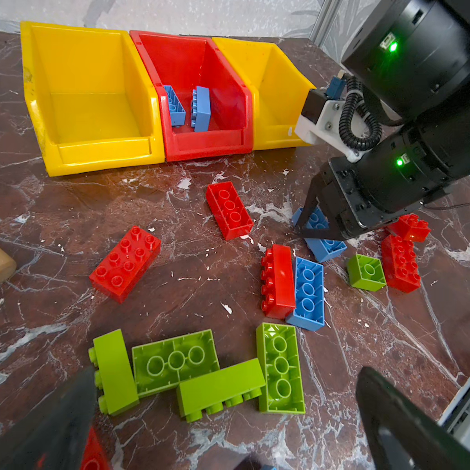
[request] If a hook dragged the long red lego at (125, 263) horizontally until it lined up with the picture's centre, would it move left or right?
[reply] Right
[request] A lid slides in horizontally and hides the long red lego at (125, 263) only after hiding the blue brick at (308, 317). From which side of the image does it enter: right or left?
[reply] Right
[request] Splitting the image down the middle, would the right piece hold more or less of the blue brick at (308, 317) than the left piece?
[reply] More
